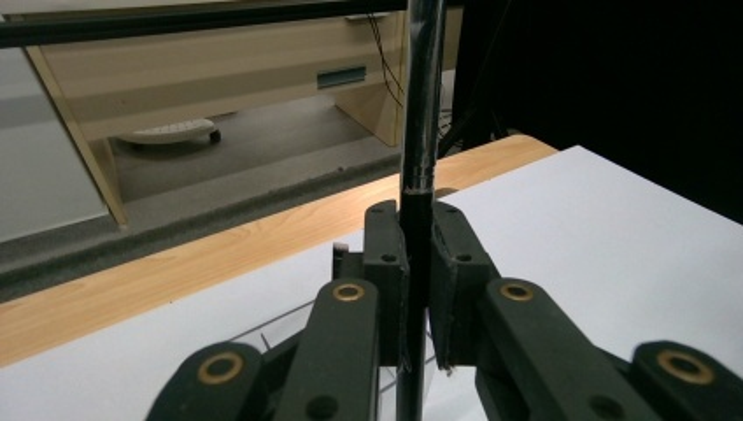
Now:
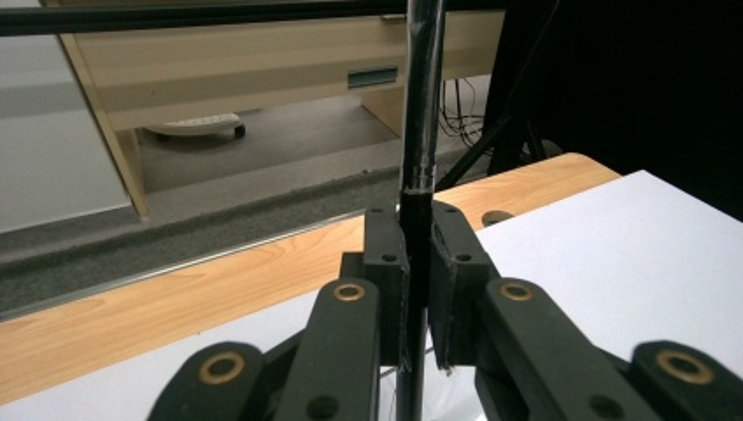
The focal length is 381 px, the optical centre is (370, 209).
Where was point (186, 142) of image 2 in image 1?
[162, 151]
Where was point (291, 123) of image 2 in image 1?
[266, 126]
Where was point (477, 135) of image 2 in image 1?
[447, 128]
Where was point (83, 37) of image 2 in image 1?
[50, 50]
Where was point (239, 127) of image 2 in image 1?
[214, 132]
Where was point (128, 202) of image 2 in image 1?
[106, 211]
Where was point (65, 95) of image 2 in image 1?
[35, 108]
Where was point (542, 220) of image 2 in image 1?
[484, 192]
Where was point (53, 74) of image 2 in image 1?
[21, 88]
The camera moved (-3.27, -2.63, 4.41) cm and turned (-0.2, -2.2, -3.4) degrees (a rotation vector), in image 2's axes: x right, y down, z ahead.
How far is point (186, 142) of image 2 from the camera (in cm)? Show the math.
Same point in image 1: (162, 151)
Lens distortion: small
Without the rotation = (162, 151) rotated by (0.2, 2.2, 3.4) degrees = (184, 139)
Shift in y = 139 − 142 = -3 px, too small to triangulate
Estimated depth ≈ 169.6 cm
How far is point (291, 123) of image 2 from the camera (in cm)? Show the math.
Same point in image 1: (266, 126)
Lens distortion: small
Without the rotation = (266, 126) rotated by (0.2, 2.2, 3.4) degrees = (287, 120)
Shift in x = 287 − 291 = -4 px, too small to triangulate
Estimated depth ≈ 189.5 cm
